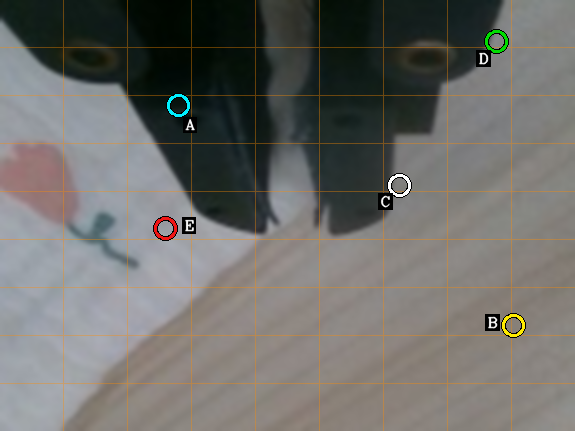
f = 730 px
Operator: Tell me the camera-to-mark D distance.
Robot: ~10.3 cm
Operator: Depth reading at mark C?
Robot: ~11.8 cm
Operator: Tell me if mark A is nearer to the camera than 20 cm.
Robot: yes
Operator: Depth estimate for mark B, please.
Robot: ~12.7 cm
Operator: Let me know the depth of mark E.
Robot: ~13.0 cm
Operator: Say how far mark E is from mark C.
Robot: ~4.2 cm
